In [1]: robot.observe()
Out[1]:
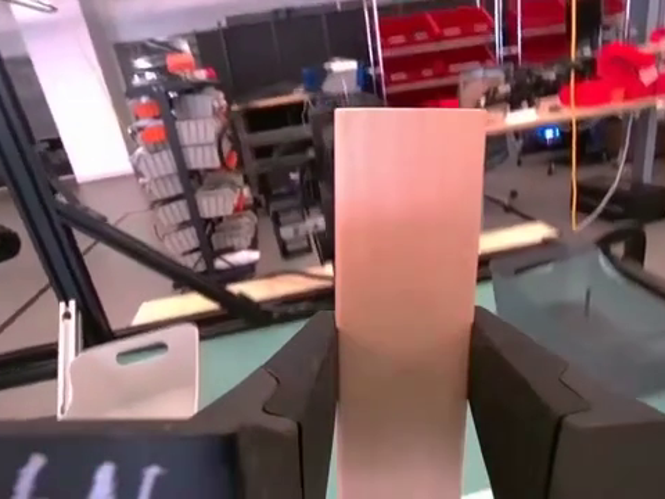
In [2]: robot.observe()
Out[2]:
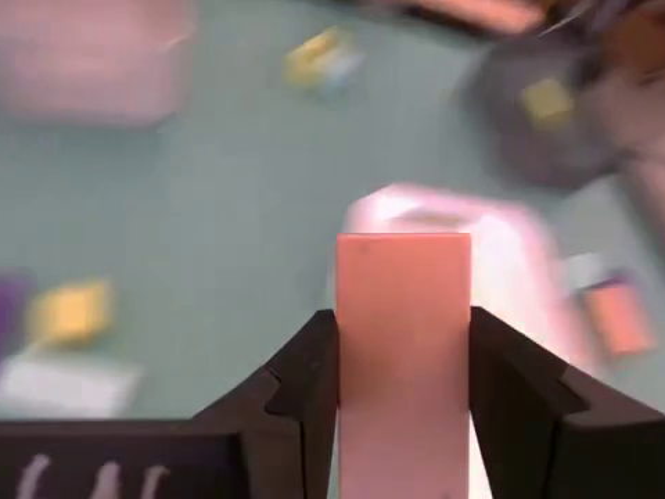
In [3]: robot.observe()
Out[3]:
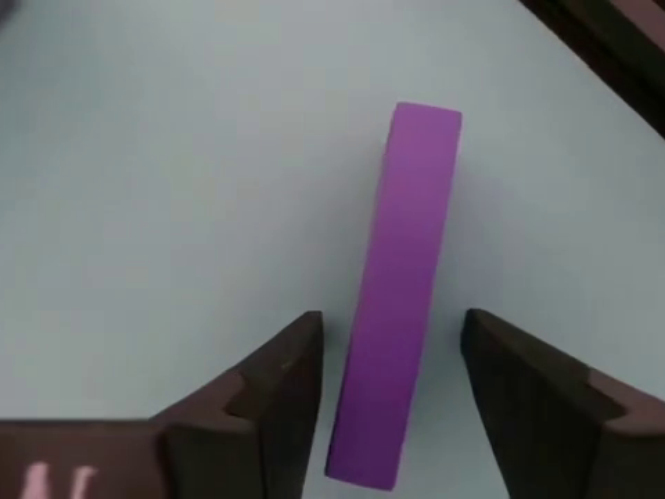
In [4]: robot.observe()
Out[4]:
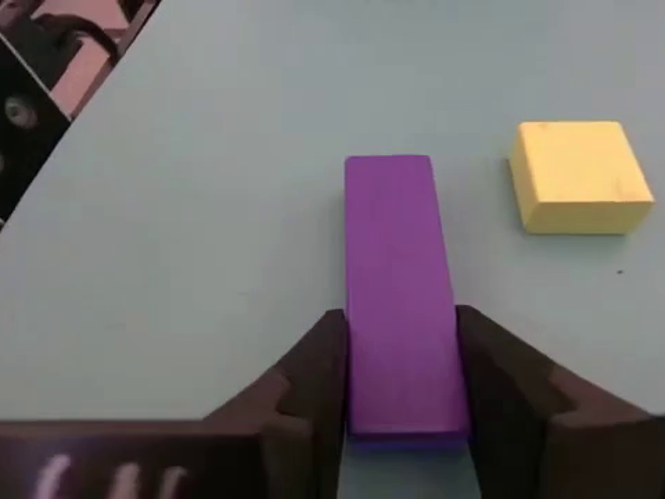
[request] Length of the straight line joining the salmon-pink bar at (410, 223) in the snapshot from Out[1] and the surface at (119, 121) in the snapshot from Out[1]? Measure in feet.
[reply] 15.4
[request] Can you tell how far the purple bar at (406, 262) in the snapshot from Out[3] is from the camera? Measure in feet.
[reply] 0.2
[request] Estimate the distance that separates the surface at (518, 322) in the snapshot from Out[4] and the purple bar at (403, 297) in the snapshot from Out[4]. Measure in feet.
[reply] 0.1
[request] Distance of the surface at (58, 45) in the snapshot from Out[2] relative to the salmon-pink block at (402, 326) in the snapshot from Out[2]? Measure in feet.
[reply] 1.0
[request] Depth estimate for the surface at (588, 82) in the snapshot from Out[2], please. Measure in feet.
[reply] 2.2
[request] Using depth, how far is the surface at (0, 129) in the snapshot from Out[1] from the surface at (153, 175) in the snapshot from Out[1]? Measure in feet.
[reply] 6.7
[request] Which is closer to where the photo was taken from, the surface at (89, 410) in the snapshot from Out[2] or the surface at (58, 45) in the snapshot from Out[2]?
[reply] surface at (89, 410) in the snapshot from Out[2]
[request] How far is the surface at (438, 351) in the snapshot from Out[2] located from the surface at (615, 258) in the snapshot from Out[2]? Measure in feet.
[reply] 1.6
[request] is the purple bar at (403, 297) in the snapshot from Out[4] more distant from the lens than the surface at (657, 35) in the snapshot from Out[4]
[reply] no
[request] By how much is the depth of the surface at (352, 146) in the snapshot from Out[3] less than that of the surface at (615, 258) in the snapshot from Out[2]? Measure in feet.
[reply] 1.2
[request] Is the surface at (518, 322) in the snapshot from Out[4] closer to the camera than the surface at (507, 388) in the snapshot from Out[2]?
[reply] no
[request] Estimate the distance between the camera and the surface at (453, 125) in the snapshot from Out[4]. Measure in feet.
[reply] 0.5
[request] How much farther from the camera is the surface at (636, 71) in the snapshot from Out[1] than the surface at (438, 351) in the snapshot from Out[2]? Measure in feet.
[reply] 6.8
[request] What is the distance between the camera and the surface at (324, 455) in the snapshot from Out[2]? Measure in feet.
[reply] 0.3
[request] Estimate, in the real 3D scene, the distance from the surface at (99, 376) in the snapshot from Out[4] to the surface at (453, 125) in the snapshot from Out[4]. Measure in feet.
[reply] 0.4
